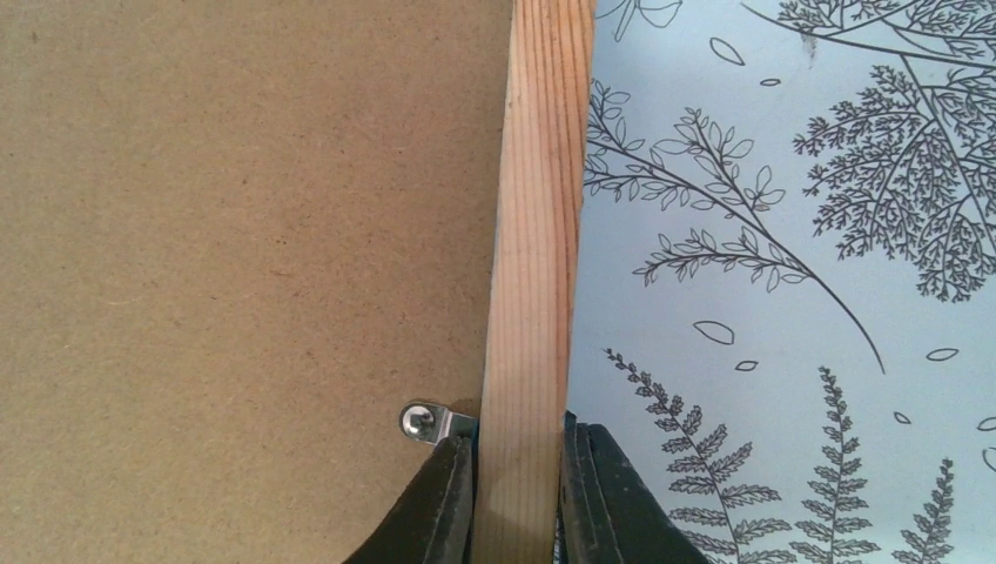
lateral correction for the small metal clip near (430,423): Left.
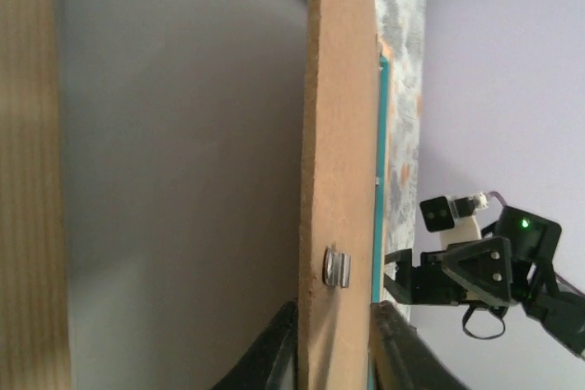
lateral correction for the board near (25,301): Left.
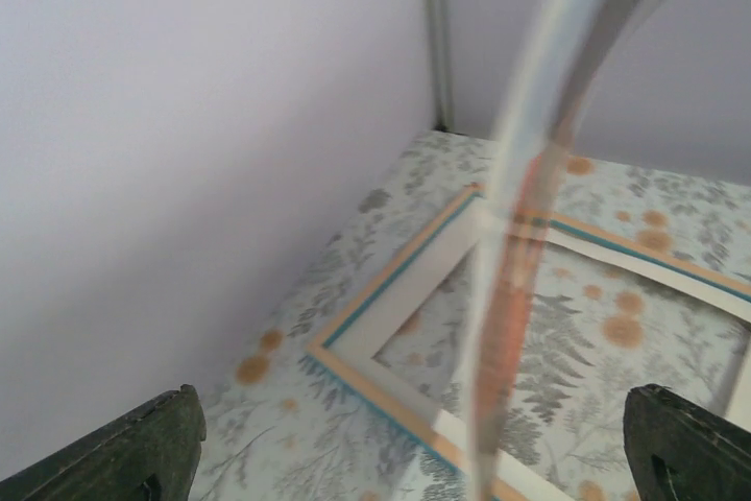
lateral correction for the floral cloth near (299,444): Left.
